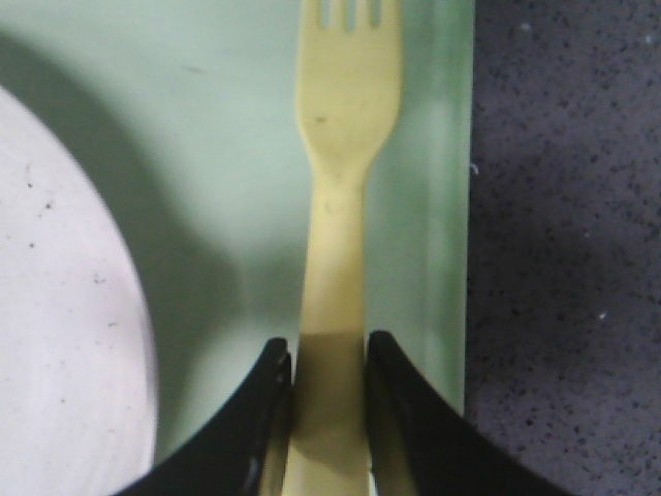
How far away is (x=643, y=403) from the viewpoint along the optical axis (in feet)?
0.549

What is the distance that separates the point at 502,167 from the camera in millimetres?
163

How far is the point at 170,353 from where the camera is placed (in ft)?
0.526

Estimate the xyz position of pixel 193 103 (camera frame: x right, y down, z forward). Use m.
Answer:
(-0.041, -0.041, 0.158)

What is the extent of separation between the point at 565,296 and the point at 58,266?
15.9 centimetres

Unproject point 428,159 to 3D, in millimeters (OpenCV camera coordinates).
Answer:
(31, -24, 159)

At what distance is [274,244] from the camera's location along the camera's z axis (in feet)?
0.525

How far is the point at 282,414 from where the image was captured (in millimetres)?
81

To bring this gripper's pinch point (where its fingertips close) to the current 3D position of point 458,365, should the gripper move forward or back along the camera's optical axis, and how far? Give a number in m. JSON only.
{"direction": "forward", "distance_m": 0.044}

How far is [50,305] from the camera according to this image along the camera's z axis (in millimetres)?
156

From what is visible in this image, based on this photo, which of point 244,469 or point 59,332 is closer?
point 244,469

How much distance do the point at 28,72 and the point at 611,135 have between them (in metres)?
0.182

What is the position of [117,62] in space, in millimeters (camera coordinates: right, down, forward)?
(-64, -53, 156)

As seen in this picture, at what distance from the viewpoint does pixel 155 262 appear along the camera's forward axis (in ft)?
0.522

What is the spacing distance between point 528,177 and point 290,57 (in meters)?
0.084

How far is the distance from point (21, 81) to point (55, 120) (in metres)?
0.015

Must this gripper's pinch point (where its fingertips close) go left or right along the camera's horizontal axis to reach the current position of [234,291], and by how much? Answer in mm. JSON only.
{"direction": "left", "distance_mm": 32}

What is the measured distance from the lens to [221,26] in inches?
6.19

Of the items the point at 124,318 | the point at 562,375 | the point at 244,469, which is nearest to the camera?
the point at 244,469

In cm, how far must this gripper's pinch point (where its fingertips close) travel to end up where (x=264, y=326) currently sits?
5.0

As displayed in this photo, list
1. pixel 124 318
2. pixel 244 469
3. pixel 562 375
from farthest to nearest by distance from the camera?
pixel 562 375
pixel 124 318
pixel 244 469

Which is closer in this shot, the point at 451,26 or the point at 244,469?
the point at 244,469

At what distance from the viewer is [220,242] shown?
6.28 inches

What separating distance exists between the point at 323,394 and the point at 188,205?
83 mm

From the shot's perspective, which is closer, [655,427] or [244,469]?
[244,469]

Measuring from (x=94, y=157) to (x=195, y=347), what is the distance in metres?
0.066

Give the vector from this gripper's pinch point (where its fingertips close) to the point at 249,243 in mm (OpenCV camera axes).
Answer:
(-27, -30, 43)
